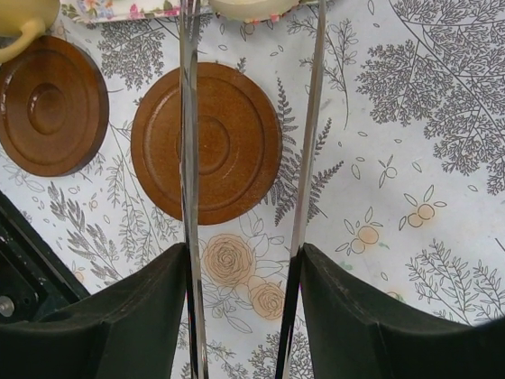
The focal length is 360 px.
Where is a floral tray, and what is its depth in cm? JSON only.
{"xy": [85, 5], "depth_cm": 26.4}
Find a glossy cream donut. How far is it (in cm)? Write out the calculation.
Location: (239, 3)
Edges: (209, 3), (298, 3)
Size in pixels = 298 - 209 = 89 px
Physical size ~ 5.0 cm
Depth = focal length * physical size / size in pixels = 360 * 5.0 / 89 = 20.2 cm
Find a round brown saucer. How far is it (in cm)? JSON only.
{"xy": [50, 94], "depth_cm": 28.0}
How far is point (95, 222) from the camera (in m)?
0.29
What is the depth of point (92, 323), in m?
0.07
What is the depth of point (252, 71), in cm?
23.7
